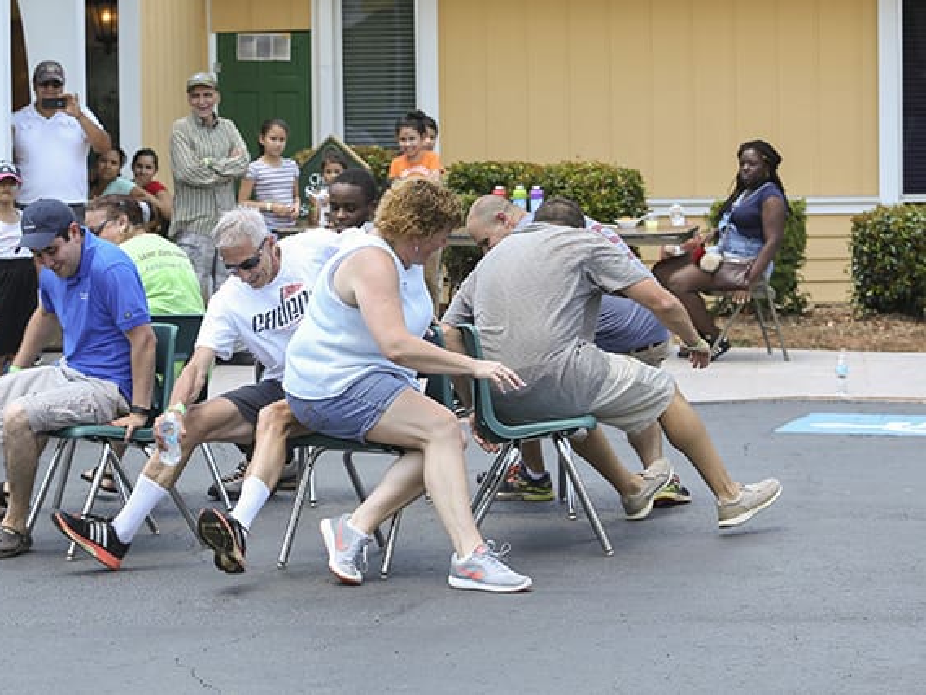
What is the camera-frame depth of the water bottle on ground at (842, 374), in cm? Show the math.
Opposite edges: (842, 351), (842, 396)
Physical size parallel to the image plane ≈ 26.3 cm
Size in the image = 396 - 351 = 45 px
Focal length ≈ 1990 px
Distance = focal length × physical size / size in the image = 1990 × 26.3 / 45 = 1163.0 cm
